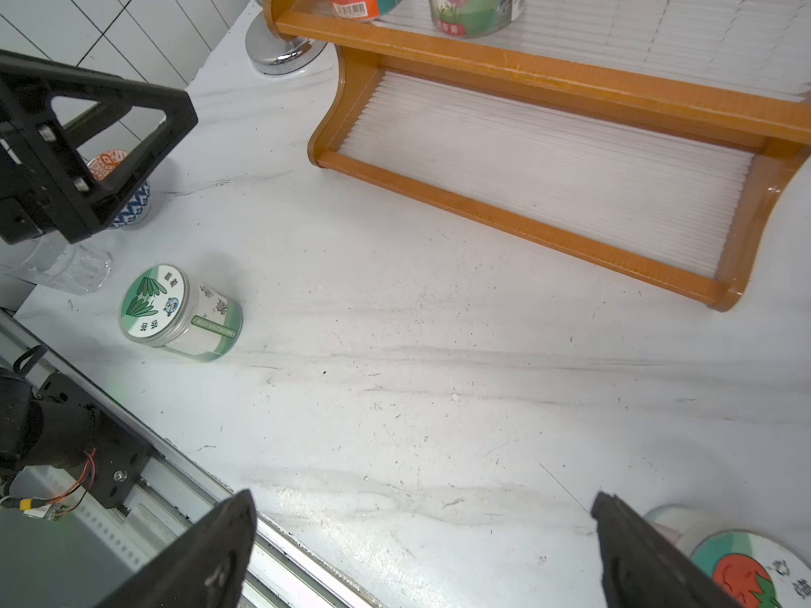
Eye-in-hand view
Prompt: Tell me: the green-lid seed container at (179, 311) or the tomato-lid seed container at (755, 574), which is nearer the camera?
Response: The tomato-lid seed container.

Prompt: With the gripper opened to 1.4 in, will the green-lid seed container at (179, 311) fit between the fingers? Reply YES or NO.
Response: NO.

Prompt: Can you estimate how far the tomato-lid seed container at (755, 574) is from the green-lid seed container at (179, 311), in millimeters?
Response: 487 mm.

